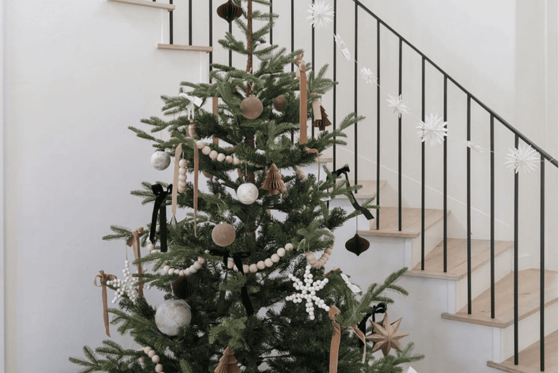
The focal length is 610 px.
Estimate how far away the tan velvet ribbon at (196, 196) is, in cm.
183.0
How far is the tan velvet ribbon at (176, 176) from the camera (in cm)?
188.0
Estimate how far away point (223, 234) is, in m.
1.756
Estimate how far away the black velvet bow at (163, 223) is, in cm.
195.5
